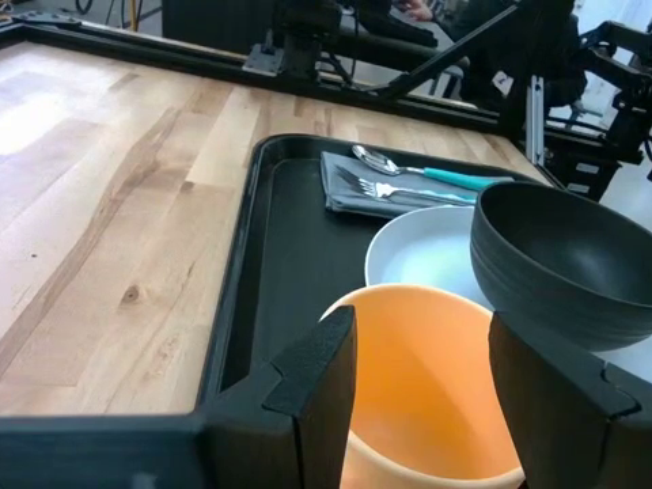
> Give me the fingertip distance to the spoon at (459, 178).
Around 42.0 cm to the spoon at (459, 178).
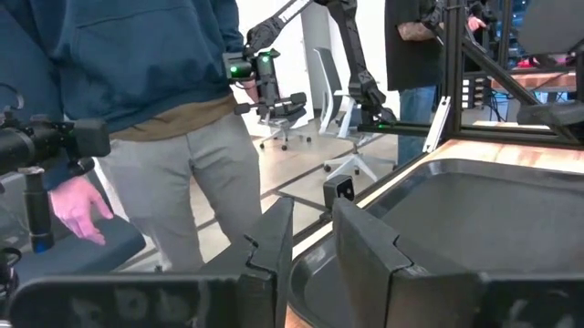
> Give me the fingertip distance to the tray at (491, 213).
Around 40.6 cm to the tray at (491, 213).
